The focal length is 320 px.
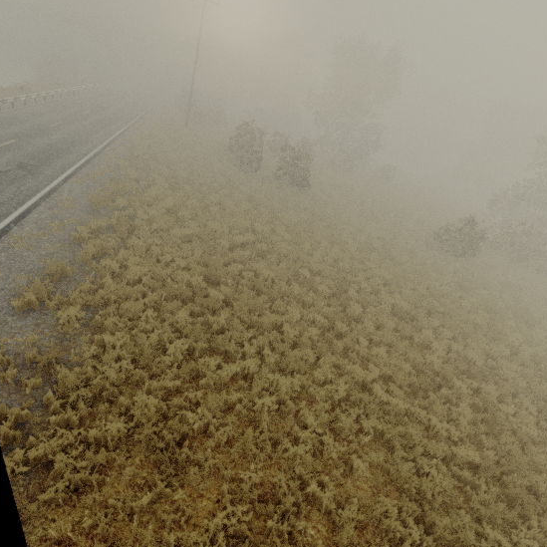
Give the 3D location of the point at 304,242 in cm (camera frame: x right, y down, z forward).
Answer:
(158, -157, 1642)

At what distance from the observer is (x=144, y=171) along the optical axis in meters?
20.2

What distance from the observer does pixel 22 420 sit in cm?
583

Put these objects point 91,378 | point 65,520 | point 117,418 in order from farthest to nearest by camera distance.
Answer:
point 91,378
point 117,418
point 65,520

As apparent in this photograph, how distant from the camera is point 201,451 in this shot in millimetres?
6045

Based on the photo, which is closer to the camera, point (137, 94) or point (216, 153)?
point (216, 153)

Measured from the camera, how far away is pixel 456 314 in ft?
44.5

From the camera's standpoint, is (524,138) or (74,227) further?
(524,138)

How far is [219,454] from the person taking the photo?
6.46 metres

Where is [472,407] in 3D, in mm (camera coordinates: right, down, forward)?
(6087, 4088, 9663)

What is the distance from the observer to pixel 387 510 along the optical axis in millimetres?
6197

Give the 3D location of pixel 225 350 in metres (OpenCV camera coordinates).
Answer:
(-1.33, 2.14, 8.78)

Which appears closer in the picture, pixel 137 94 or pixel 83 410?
pixel 83 410

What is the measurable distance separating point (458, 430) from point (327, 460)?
4061 mm

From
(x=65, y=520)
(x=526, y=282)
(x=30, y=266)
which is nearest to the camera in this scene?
(x=65, y=520)

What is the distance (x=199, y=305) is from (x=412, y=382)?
693 cm

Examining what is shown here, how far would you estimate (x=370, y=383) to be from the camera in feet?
29.4

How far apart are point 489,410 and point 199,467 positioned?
8177 mm
